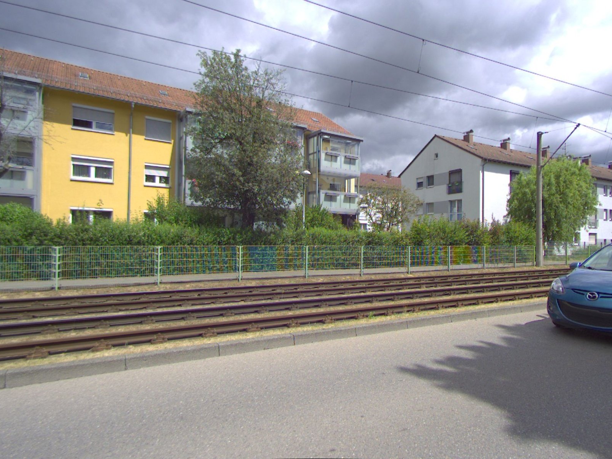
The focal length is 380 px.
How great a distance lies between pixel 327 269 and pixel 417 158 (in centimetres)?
2898

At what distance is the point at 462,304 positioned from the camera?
799cm

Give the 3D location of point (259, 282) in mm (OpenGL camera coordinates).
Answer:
(-1397, -1533, -11427)

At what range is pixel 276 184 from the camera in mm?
14965

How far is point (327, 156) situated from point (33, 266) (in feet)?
60.3

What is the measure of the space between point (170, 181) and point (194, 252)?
10018 mm

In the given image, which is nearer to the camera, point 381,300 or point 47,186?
point 381,300

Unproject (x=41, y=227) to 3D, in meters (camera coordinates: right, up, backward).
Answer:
(-8.23, 0.06, -12.08)

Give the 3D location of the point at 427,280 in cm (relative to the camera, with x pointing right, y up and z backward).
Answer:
(414, -169, -1271)

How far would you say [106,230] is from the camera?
12.9 m

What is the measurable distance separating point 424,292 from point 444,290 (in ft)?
2.72

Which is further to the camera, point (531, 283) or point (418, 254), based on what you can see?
point (418, 254)

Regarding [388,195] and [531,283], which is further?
[388,195]

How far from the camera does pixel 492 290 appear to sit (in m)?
9.62

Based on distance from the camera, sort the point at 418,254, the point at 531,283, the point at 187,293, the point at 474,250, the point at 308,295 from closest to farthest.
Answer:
1. the point at 187,293
2. the point at 308,295
3. the point at 531,283
4. the point at 418,254
5. the point at 474,250

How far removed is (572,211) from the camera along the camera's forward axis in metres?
30.1

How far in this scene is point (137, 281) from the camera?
1124 cm

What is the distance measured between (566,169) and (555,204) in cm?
300

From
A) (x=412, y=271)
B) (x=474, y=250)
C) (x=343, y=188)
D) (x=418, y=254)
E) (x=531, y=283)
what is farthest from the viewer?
(x=343, y=188)

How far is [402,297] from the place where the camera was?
9.60 m

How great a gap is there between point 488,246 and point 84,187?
22.9 meters

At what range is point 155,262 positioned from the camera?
13.5 metres

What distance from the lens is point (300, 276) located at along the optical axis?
13252mm
